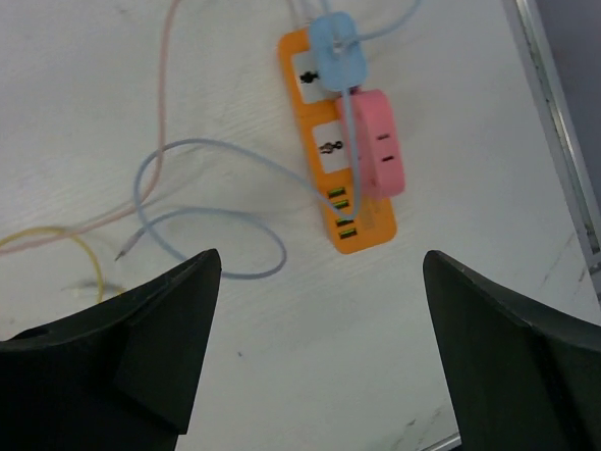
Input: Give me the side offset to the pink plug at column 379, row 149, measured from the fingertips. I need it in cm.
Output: Just about 3.2 cm right.
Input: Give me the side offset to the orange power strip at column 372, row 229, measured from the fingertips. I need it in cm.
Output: Just about 3.6 cm right.
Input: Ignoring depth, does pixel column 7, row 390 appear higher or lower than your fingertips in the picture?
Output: Pixel column 7, row 390 is lower in the picture.
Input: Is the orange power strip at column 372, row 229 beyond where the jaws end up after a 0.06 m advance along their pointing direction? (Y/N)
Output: Y
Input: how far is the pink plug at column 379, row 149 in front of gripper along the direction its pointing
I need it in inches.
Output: Something like 3.5 in.
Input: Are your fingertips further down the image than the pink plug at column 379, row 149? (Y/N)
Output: Y.
